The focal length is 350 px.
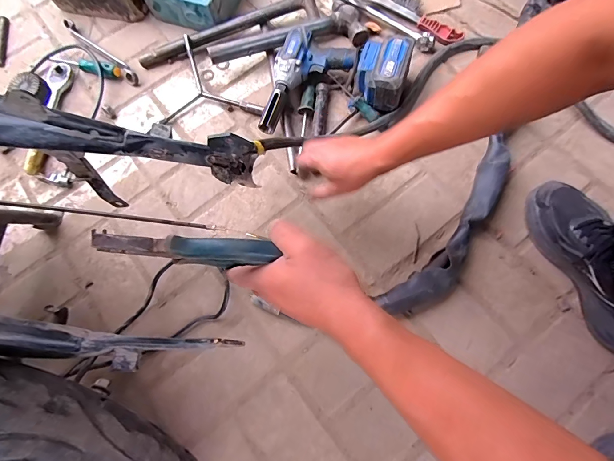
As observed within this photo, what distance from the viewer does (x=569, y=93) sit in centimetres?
29.5

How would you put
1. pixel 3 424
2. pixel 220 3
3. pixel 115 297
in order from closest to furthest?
pixel 3 424, pixel 115 297, pixel 220 3

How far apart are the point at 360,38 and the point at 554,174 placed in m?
0.442

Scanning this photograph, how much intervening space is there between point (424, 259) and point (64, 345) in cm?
48.6

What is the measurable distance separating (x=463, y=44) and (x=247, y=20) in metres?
0.435

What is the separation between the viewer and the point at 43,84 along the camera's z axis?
704mm

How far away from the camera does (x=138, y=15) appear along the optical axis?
2.506ft

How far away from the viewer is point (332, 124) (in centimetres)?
66.3

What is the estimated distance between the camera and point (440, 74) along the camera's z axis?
689 mm

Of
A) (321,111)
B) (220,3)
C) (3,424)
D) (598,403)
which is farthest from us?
(220,3)

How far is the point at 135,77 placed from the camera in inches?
28.01

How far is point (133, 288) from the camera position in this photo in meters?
0.592

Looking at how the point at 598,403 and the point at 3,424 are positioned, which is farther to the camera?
the point at 598,403

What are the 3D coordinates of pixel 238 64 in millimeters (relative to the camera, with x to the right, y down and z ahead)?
(-142, -345, 729)

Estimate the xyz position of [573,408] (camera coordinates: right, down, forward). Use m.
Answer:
(0.370, 0.246, 0.486)

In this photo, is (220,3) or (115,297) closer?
(115,297)

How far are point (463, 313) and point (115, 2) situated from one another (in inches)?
35.75

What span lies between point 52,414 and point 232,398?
0.994 ft

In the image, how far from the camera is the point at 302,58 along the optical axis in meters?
0.640

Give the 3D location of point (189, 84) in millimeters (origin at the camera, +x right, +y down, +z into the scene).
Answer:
(-236, -294, 706)

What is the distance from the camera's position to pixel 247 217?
2.033ft

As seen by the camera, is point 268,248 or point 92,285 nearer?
point 268,248

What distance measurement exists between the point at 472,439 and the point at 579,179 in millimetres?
558
